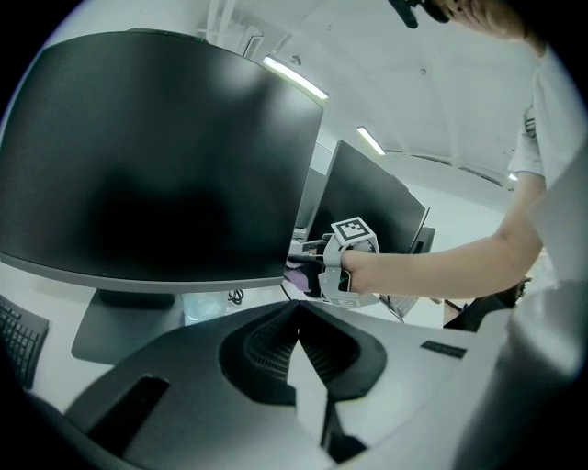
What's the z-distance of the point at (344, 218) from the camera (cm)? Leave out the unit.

35.8

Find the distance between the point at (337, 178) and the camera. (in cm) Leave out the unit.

31.1

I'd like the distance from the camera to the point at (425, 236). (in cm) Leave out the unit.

101.5

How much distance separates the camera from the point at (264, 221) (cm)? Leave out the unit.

19.8

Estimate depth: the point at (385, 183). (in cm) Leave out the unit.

36.4

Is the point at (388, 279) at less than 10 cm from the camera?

no

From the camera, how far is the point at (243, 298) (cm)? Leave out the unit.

33.6

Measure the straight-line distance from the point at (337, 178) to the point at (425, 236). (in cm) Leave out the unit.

132.0

